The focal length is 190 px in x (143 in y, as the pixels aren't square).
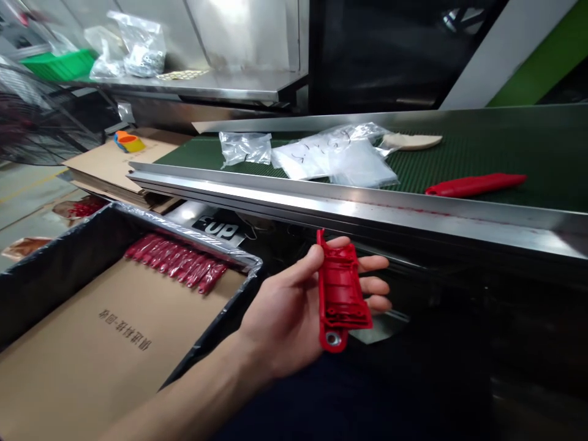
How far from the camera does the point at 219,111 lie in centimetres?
71.5

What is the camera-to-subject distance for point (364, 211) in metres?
0.30

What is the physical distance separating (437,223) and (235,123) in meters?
0.73

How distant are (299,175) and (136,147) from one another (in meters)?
0.86

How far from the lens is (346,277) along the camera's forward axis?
6.98 inches

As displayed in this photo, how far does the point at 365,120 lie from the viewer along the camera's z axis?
1.575 ft

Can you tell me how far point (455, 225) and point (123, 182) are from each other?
92.5cm

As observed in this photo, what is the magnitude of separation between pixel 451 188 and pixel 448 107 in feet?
1.16

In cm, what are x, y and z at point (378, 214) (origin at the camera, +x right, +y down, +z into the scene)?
(12.0, -1.1, 28.8)

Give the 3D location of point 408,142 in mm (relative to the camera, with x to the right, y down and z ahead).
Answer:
(214, -196, 383)

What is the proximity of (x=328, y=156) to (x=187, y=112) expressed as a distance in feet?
2.45

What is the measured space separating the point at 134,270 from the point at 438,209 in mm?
763

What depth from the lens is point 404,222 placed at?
274 mm

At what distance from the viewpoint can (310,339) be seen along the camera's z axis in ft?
0.49

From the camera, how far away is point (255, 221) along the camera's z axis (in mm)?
474

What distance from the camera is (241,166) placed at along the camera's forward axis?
46.8 centimetres

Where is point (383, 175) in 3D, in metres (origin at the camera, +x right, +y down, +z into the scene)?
(0.155, -0.102, 0.348)

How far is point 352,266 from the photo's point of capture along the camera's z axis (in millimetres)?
181
